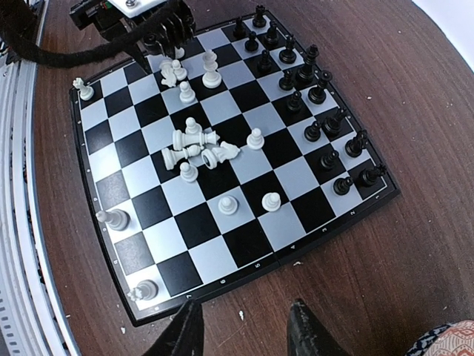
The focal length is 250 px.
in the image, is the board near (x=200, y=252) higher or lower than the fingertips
In the image, the board near (x=200, y=252) appears higher than the fingertips.
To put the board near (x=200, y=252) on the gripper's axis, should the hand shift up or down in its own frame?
Shift down.
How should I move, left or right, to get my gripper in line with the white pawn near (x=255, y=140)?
That's right.
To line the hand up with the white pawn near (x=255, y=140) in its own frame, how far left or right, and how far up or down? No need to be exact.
Shift 1 centimetre right and 3 centimetres up.
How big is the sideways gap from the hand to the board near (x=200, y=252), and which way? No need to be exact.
4 centimetres left, roughly.
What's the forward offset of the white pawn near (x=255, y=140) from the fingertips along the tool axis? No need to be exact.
15 centimetres from the fingertips.
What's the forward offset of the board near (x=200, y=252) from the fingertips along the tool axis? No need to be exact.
10 centimetres along the approach axis.
